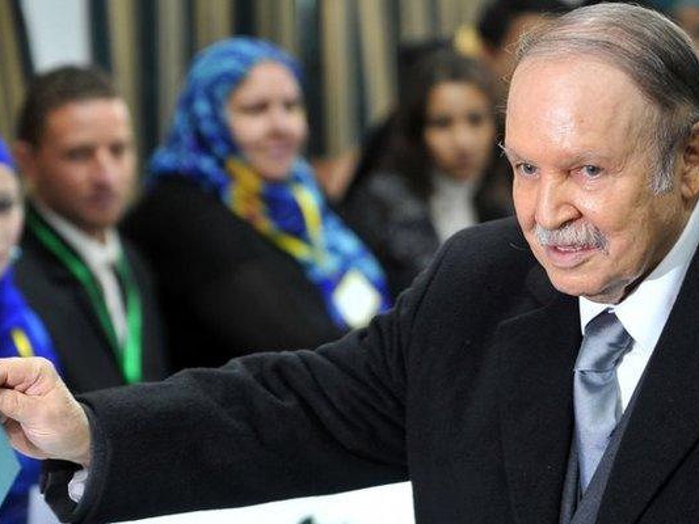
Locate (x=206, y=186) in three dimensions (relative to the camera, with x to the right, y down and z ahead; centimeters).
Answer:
(-39, -21, 749)

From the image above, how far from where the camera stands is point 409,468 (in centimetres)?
380

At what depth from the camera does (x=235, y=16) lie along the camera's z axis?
9.13 m

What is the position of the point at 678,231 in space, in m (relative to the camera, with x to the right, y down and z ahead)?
(0.41, -0.04, 3.39)

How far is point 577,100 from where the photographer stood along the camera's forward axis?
318 cm

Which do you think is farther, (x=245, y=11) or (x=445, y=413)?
(x=245, y=11)

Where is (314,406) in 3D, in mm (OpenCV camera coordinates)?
(-50, 206, 3870)

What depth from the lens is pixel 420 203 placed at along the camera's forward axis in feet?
26.4

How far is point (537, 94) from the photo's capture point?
324 cm

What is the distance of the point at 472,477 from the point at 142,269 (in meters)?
3.48

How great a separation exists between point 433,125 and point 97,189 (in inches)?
66.9

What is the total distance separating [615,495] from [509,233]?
0.62 meters

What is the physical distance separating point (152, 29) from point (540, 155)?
5569mm

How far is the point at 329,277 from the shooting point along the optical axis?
7.54 metres

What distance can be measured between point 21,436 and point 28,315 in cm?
229

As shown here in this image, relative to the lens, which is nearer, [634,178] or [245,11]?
[634,178]

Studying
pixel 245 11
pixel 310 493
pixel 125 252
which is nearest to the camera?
pixel 310 493

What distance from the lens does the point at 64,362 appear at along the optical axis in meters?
6.22

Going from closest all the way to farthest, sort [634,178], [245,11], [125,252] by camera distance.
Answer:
[634,178] → [125,252] → [245,11]

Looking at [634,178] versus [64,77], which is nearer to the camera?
[634,178]

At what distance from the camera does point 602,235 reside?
3244 mm

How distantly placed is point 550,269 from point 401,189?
4801 millimetres

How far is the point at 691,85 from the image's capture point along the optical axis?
3.32m
